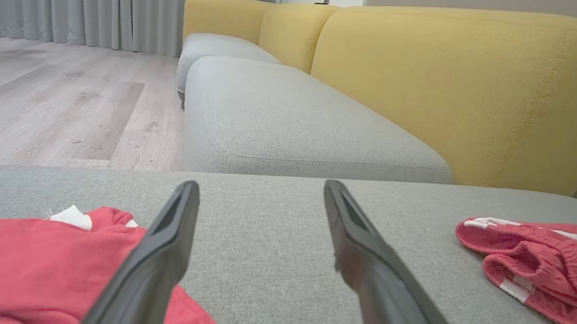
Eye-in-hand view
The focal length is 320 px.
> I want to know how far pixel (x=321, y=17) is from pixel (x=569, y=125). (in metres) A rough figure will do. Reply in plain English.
Pixel (x=321, y=17) and pixel (x=569, y=125) are 1.20 m apart.
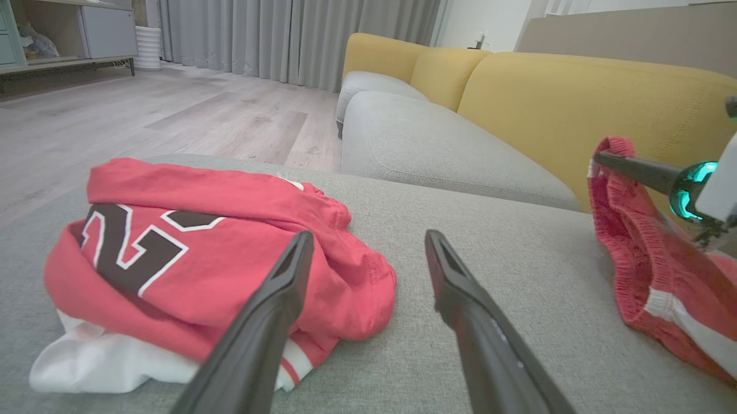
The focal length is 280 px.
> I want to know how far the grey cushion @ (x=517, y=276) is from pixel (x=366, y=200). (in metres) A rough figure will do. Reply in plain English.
The grey cushion @ (x=517, y=276) and pixel (x=366, y=200) are 0.18 m apart.
